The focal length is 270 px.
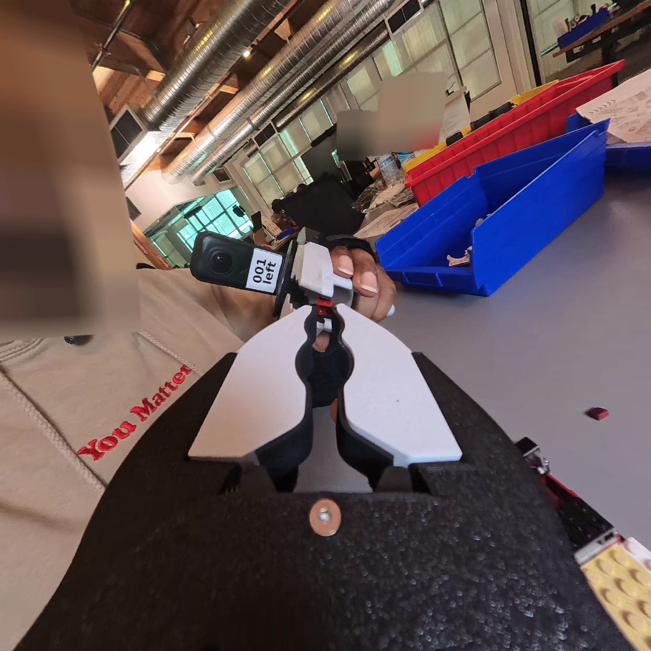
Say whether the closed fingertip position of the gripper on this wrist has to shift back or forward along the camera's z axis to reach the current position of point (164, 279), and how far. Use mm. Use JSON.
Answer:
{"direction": "forward", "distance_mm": 227}

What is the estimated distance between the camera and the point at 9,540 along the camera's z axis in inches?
6.58

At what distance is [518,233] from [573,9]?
22.003 ft

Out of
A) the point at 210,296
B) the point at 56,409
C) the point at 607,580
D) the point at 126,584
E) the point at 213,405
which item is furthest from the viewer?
the point at 210,296

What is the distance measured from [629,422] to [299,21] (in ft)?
21.43

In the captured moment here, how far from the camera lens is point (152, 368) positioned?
0.931 ft

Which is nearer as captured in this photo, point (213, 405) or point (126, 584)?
point (126, 584)

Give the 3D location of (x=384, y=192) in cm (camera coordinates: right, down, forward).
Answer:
(28.5, -64.0, 131.4)

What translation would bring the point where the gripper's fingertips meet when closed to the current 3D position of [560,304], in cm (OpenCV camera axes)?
(25.4, -1.4, 15.0)

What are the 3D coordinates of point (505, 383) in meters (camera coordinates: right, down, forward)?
(0.168, 0.054, 0.255)

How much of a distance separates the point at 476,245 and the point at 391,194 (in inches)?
43.45

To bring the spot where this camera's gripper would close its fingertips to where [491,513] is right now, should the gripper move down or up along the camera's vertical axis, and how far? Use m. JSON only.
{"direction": "down", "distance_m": 0.045}

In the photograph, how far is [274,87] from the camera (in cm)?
478.5

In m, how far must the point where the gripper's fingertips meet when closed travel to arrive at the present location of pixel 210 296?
0.32

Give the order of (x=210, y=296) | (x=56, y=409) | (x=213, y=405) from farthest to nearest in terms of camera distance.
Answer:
(x=210, y=296) → (x=56, y=409) → (x=213, y=405)

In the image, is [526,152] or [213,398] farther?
[526,152]

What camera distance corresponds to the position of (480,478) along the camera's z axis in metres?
0.06

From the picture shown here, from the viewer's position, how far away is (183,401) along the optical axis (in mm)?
77

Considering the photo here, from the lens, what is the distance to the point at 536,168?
464mm

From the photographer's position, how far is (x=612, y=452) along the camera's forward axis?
0.580ft

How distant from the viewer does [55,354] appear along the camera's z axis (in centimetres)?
24.0

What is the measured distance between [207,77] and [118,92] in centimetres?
128.2

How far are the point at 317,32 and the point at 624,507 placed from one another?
619.0cm

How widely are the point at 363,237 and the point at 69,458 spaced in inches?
34.89

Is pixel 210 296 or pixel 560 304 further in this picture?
pixel 210 296

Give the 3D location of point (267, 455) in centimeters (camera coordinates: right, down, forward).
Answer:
(-1.4, 3.1, 6.5)

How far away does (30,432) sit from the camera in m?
0.20
